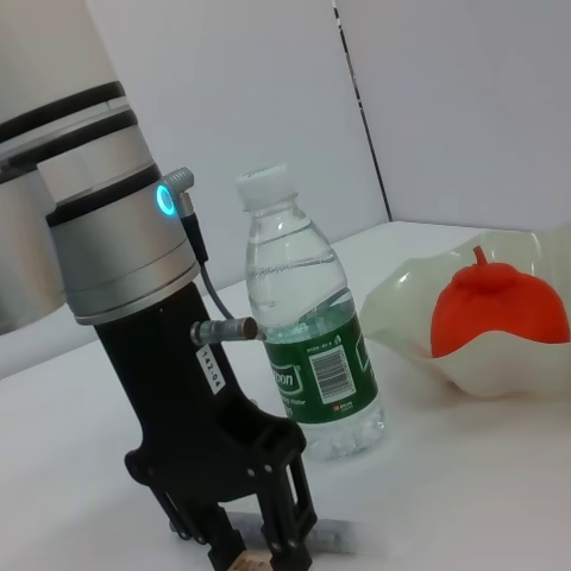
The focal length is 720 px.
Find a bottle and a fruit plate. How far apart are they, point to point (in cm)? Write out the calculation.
Bottle: at (300, 296), depth ≈ 40.7 cm
Fruit plate: at (501, 363), depth ≈ 40.7 cm
Gap in the image plane ≈ 11.9 cm
Depth gap = 40.7 − 40.7 = 0.0 cm
Total distance = √(gap in the image plane² + depth gap²) = √(11.9² + 0.0²) = 11.9 cm
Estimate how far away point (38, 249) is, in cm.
24.4
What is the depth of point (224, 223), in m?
0.928
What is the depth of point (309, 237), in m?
0.412
